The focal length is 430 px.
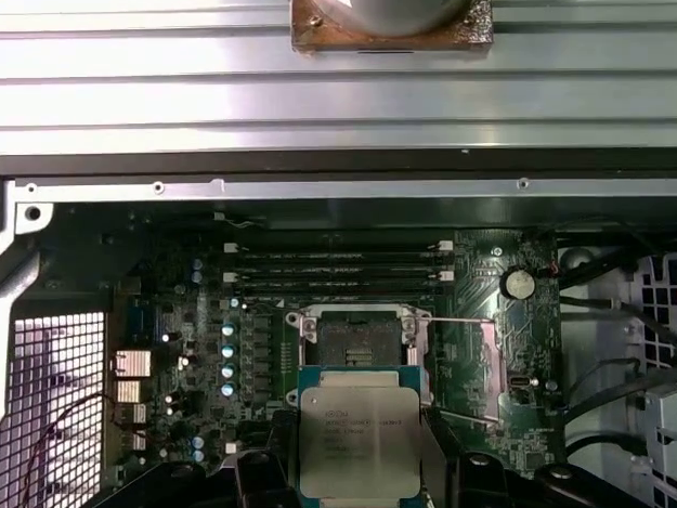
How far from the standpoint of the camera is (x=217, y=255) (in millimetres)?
310

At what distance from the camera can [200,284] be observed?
30.8cm

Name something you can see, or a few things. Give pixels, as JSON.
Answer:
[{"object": "cpu cover", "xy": [491, 369]}]

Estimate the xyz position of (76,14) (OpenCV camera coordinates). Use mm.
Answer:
(-212, -194, 344)

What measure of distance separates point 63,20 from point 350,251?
0.985 ft

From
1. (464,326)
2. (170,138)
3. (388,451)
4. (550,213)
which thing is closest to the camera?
(388,451)

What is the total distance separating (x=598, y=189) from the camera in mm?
161

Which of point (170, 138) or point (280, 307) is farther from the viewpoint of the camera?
point (170, 138)

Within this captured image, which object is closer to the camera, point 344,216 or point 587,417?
point 344,216

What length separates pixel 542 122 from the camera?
13.17 inches

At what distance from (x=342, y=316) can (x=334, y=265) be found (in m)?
0.04

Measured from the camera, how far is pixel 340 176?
162 millimetres

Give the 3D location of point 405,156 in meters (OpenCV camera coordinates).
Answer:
(0.025, -0.036, 0.161)

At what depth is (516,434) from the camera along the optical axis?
29.8cm

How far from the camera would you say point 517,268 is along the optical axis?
30.3cm

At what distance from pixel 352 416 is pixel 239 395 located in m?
0.17

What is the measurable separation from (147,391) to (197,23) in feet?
0.93

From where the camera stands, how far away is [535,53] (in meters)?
0.34
